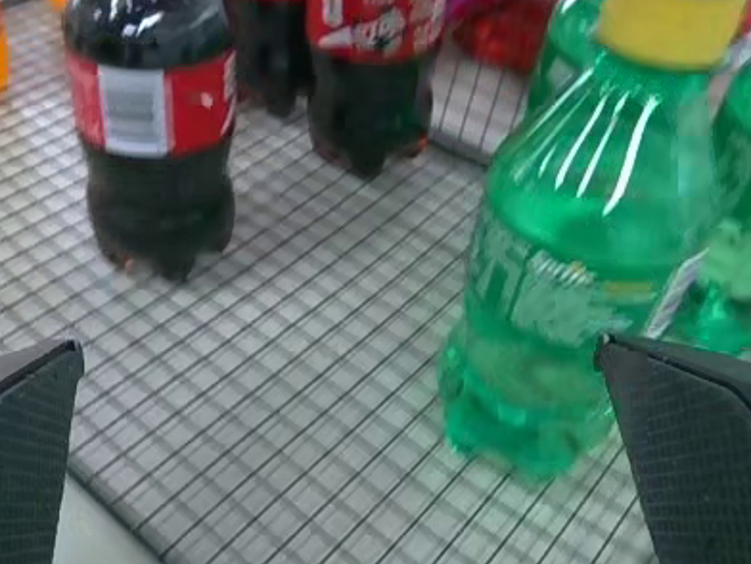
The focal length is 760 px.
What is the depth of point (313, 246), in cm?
34.4
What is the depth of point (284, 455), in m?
0.267
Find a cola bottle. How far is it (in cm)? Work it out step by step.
Position in the image: (376, 18)
Edges: (308, 8), (441, 25)
Size in pixels = √((441 − 308)² + (25 − 8)²) = 134 px
Actual size ≈ 5.9 cm
Depth = focal length × actual size ÷ size in pixels = 760 × 5.9 ÷ 134 = 33.5 cm
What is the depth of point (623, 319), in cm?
21.1
